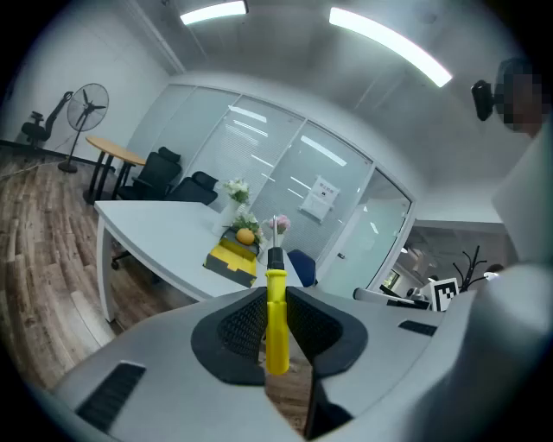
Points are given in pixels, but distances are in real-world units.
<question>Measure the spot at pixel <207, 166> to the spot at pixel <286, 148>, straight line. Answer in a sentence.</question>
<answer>I get 1.09 metres.</answer>
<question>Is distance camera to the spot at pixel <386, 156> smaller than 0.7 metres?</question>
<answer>No.</answer>
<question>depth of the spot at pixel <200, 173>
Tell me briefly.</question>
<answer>Somewhere near 1.39 metres.</answer>
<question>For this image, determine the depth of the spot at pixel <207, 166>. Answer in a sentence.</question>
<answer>It's 1.60 metres away.</answer>
